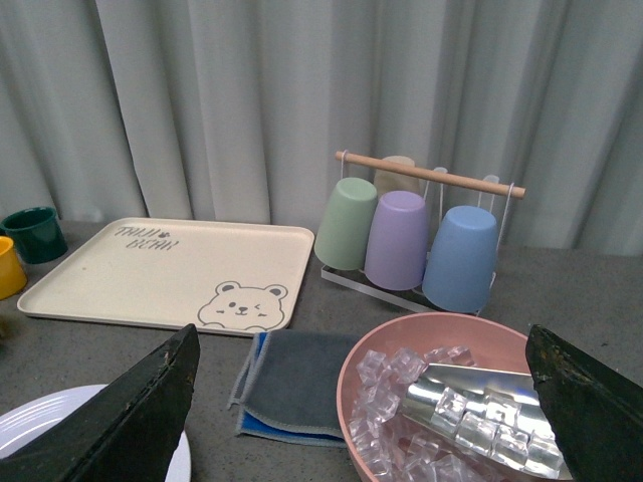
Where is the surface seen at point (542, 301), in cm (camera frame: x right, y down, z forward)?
(30.9, 7.9, 55.8)

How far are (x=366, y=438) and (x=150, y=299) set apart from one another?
1.253ft

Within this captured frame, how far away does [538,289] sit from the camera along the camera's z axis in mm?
581

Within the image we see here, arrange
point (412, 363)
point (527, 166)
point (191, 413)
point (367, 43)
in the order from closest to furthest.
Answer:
point (412, 363), point (191, 413), point (367, 43), point (527, 166)

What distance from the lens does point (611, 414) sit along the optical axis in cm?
7.4

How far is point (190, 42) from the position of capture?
58.4 cm

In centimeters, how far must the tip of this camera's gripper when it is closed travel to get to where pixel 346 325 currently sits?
42.7

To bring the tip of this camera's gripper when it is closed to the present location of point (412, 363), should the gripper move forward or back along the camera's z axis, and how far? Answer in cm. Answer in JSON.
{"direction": "forward", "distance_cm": 25.2}

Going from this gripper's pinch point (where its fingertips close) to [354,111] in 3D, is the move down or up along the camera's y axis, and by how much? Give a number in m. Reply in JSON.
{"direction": "up", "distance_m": 0.226}

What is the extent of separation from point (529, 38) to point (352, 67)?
9.37 inches

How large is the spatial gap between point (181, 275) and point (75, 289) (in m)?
0.149

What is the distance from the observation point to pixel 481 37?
568mm

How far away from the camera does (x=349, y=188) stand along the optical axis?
49.8 cm

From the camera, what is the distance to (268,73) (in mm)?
600

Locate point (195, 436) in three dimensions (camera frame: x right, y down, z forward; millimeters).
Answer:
(-122, 184, 384)

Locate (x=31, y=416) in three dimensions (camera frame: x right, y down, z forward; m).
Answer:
(-0.272, 0.160, 0.372)

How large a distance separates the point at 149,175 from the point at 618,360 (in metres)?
0.723

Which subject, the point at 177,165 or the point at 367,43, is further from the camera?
the point at 177,165

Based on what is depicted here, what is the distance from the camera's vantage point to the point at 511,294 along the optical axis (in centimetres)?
57.2

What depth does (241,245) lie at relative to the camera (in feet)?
2.252

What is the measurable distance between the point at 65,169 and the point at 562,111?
2.773ft

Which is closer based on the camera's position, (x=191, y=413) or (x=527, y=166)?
(x=191, y=413)

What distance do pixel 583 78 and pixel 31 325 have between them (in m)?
0.833

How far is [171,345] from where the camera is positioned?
8.8 cm

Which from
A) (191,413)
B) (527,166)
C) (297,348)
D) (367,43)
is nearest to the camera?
(191,413)

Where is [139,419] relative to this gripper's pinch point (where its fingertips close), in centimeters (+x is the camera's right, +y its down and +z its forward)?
(-4.1, 0.9, -2.7)
